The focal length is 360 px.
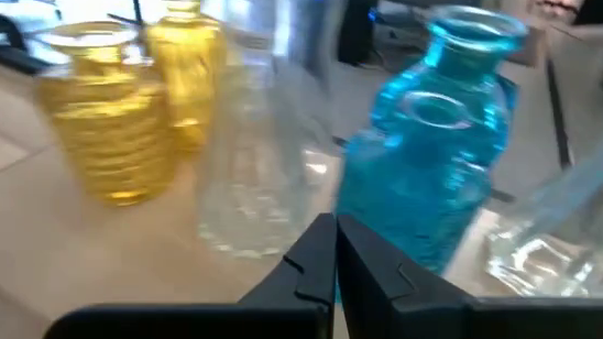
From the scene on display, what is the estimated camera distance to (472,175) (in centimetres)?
14.5

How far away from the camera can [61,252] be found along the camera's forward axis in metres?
0.201

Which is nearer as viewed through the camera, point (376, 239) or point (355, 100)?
point (376, 239)

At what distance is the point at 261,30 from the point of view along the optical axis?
0.150 metres

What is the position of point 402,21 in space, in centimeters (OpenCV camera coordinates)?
(90.1, -132.4, 317.5)

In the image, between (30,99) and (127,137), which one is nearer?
(127,137)

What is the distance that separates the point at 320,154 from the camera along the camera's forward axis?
28.6 centimetres

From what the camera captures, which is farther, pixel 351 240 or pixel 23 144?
pixel 23 144

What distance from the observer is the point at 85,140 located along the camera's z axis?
19.5 cm

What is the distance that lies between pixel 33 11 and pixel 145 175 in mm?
3781

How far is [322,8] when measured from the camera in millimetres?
196

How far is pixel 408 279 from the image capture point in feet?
0.213

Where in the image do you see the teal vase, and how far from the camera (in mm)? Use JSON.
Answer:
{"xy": [441, 143], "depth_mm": 141}

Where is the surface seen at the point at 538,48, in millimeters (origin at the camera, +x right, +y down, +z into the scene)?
(2392, -1215, 3552)

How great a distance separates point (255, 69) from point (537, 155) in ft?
7.643

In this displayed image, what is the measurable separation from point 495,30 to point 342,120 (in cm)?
200.0

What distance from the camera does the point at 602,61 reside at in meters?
3.456

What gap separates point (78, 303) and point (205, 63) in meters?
0.157
